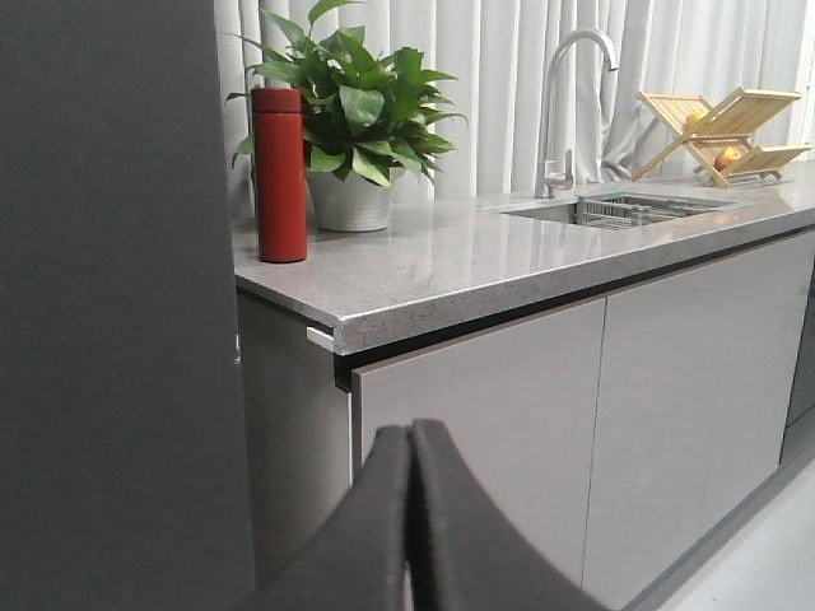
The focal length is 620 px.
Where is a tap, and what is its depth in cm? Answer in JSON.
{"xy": [553, 181], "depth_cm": 171.9}
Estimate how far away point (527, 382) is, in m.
0.92
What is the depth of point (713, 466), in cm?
147.1
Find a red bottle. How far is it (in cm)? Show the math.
Position in the image: (275, 107)
Edges: (275, 88), (284, 261)
Apparent size = √((284 − 275)² + (261 − 88)²) = 173 px
Actual size ≈ 24.8 cm
Distance from the camera = focal length × actual size / apparent size = 620 × 24.8 / 173 = 88.9 cm
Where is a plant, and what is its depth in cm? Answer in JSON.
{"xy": [369, 111], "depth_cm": 105.5}
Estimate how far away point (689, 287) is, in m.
1.20
